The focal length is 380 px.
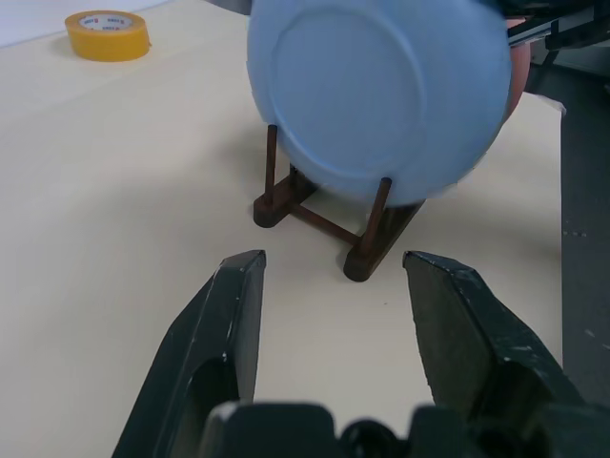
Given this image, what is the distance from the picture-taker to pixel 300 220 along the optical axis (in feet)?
1.080

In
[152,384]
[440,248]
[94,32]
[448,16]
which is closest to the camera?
[152,384]

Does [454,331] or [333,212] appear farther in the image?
[333,212]

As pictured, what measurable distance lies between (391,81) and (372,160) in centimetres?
5.2

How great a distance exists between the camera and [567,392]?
6.3 cm

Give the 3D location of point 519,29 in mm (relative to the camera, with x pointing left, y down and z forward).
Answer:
(-122, -113, 209)

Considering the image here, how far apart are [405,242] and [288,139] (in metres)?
0.136

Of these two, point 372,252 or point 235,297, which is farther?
point 372,252

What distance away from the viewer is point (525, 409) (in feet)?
0.209

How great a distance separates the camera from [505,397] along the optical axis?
0.065 metres

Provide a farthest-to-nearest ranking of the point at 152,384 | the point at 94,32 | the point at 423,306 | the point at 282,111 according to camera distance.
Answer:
the point at 94,32
the point at 282,111
the point at 423,306
the point at 152,384

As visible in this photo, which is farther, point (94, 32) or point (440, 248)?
point (94, 32)

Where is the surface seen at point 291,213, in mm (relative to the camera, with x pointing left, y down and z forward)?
(12, -15, 334)

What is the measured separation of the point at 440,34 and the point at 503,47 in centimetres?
3.8

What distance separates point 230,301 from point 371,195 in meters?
0.206

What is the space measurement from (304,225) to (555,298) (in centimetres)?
21.2

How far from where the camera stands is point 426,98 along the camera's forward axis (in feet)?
0.674

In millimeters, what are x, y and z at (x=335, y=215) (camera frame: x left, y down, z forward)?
(-28, -13, 339)

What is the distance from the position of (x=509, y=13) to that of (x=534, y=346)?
20.6 cm

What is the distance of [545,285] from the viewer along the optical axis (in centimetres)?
30.7

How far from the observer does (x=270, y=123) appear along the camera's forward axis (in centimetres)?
27.4

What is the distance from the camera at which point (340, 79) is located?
22.4 centimetres

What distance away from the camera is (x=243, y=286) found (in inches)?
2.96
